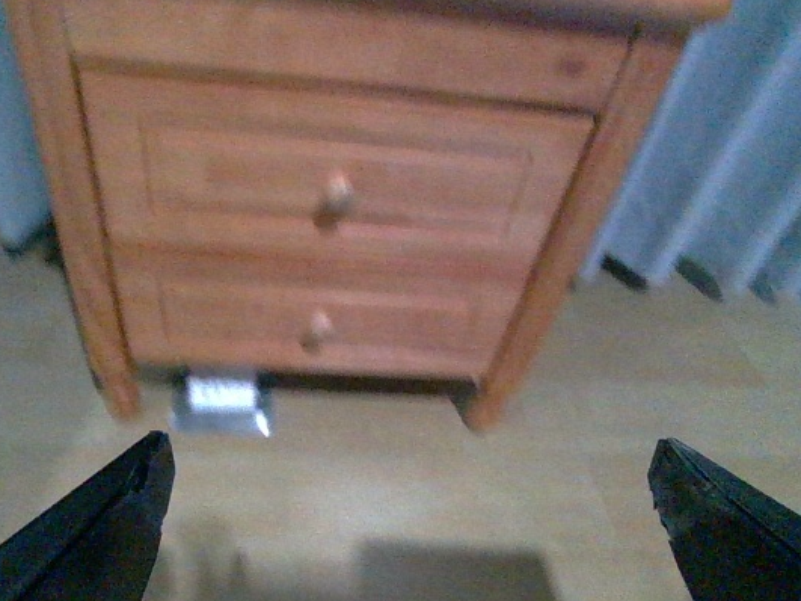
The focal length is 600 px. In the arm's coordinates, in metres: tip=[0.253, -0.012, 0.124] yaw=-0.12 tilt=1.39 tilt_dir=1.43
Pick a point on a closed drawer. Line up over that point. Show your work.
Closed drawer: at (205, 163)
Where the gripper would land: below the image
Gap right in the image ≈ -0.100 m
Gap up in the image ≈ 0.361 m
Image right, in the arm's axes = (cos(yaw), sin(yaw)) = (cos(-0.12), sin(-0.12)) = (0.993, -0.120)
Image up, in the arm's axes = (-sin(yaw), cos(yaw)) = (0.120, 0.993)
Move = gap right * image right + gap up * image up = -0.100 * (0.993, -0.120) + 0.361 * (0.120, 0.993) = (-0.056, 0.370) m
Goal = tip + move = (0.253, -0.012) + (-0.056, 0.370) = (0.197, 0.358) m
Length of the move = sqrt((-0.056)^2 + 0.370^2) = 0.374 m
Lined up to begin with (within 0.02 m)? 0.374 >= 0.02, so no
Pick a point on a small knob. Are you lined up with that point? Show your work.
Small knob: at (337, 192)
Where the gripper would land: below the image
Gap right in the image ≈ 0.001 m
Gap up in the image ≈ 0.367 m
Image right, in the arm's axes = (cos(yaw), sin(yaw)) = (cos(-0.12), sin(-0.12)) = (0.993, -0.120)
Image up, in the arm's axes = (-sin(yaw), cos(yaw)) = (0.120, 0.993)
Move = gap right * image right + gap up * image up = 0.001 * (0.993, -0.120) + 0.367 * (0.120, 0.993) = (0.045, 0.364) m
Goal = tip + move = (0.253, -0.012) + (0.045, 0.364) = (0.298, 0.352) m
Length of the move = sqrt(0.045^2 + 0.364^2) = 0.367 m
Lined up (within 0.02 m)? 0.367 >= 0.02, so no
